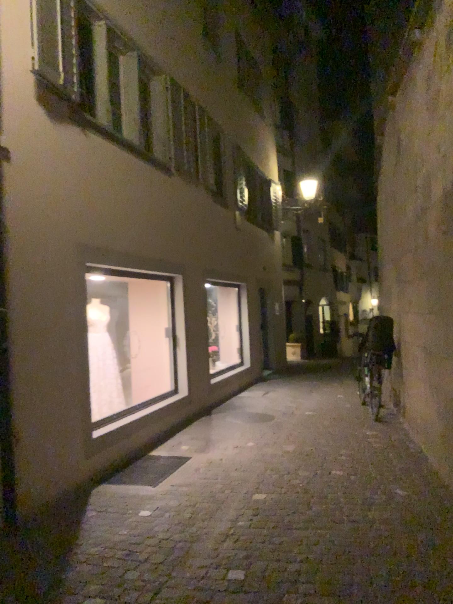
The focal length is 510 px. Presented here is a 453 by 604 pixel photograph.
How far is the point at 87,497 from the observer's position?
13.8ft

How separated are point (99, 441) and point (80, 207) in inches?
89.4

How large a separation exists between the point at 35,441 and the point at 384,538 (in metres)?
2.70

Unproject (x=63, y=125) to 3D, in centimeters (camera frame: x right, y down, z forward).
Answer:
(-150, -158, 469)

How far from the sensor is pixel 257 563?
3.01 meters

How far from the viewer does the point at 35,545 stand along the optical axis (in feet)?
11.1

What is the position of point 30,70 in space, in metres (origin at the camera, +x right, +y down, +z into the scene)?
(-1.60, -1.85, 4.17)

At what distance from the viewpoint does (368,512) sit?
3.56 m

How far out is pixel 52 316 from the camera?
4.40 meters

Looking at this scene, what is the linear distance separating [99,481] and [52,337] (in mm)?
1400

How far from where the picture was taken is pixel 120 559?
3.18m

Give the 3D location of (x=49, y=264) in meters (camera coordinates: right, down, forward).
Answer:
(-1.53, -0.27, 4.40)

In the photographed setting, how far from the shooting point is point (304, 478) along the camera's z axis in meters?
4.35

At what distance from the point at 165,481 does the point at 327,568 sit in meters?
1.98

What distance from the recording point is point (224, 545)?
10.8ft

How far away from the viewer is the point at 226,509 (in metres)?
3.83
